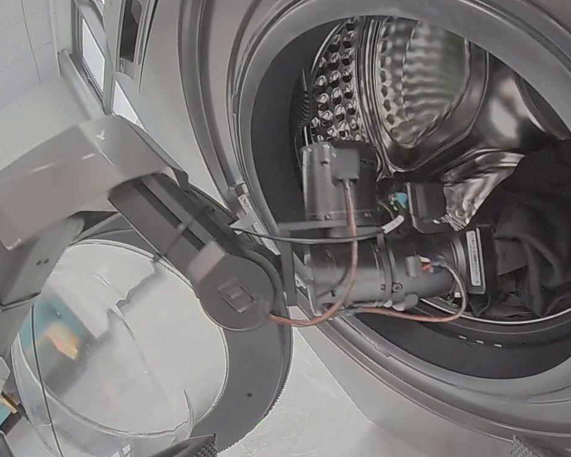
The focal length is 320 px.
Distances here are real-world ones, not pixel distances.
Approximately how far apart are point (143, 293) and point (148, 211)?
184mm

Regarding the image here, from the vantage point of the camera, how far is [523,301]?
0.761ft

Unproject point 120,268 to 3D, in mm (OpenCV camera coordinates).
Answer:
(-194, 41, 359)

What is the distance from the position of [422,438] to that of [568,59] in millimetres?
516

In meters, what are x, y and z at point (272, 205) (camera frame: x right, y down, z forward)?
(-0.013, -0.023, 0.314)

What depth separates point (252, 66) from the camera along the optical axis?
20.9 centimetres

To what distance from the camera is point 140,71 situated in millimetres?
362

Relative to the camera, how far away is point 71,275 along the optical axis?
363 millimetres

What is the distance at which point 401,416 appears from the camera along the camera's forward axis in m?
0.406

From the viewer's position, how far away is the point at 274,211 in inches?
12.49

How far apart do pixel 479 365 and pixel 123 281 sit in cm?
38.9

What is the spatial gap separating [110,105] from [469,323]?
3.438 meters

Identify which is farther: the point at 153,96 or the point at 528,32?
the point at 153,96

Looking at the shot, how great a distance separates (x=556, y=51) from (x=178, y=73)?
0.975 ft

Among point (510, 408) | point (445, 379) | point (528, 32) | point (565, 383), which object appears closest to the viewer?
point (528, 32)

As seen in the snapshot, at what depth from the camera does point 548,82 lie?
84 millimetres

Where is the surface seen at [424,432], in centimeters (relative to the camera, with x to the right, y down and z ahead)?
(19.5, 29.8, 37.2)

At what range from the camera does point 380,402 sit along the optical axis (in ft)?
1.424

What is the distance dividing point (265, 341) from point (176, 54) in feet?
1.060

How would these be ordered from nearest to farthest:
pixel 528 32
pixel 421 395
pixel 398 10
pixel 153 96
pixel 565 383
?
pixel 528 32, pixel 398 10, pixel 565 383, pixel 421 395, pixel 153 96

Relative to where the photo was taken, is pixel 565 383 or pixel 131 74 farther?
pixel 131 74

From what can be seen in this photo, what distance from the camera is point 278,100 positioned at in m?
0.249
